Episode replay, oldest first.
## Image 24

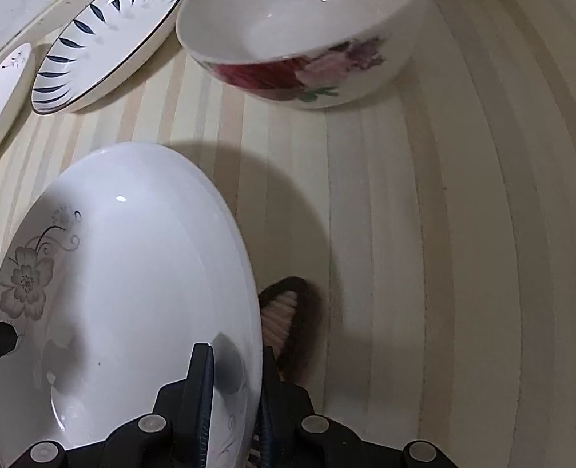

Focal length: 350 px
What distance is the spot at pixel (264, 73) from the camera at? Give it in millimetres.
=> 119 mm
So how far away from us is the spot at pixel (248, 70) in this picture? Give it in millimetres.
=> 118 mm
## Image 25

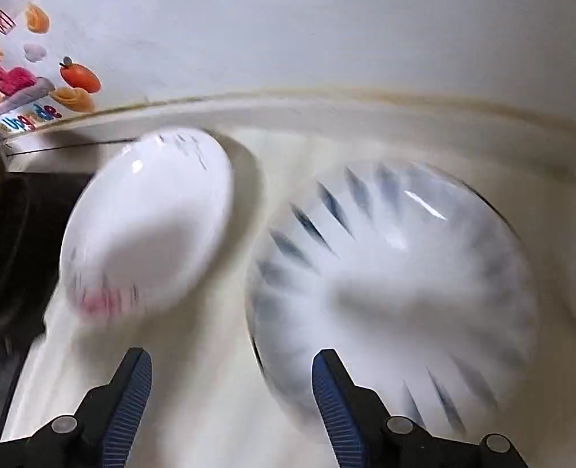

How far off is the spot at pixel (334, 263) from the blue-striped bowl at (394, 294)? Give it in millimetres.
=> 50 mm
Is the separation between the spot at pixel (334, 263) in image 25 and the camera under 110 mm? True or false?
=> false
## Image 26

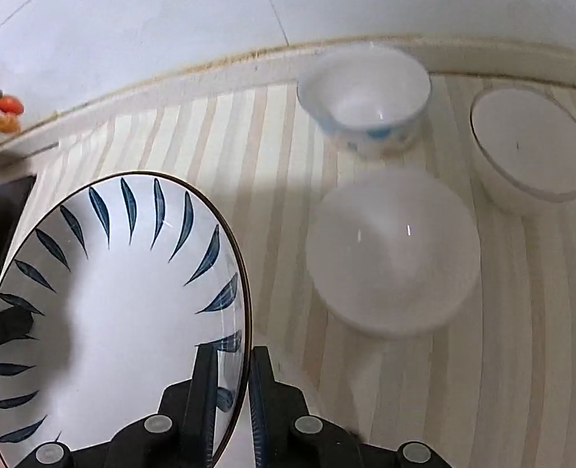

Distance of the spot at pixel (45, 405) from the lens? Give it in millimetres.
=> 149 mm
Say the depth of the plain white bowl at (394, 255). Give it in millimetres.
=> 264 mm
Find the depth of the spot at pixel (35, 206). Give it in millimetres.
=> 437 mm
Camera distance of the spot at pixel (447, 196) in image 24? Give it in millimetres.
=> 136 mm
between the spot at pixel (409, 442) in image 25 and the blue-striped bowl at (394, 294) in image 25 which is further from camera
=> the blue-striped bowl at (394, 294) in image 25
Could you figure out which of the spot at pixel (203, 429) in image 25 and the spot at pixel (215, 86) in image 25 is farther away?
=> the spot at pixel (215, 86) in image 25
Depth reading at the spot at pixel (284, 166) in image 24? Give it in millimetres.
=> 164 mm
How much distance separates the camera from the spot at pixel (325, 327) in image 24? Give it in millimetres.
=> 136 mm
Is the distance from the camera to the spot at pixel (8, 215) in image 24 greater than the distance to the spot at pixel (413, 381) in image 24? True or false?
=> true
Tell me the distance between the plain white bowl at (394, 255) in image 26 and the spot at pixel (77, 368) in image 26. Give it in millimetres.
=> 231 mm
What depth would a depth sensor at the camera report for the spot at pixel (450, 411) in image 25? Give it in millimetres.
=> 186 mm
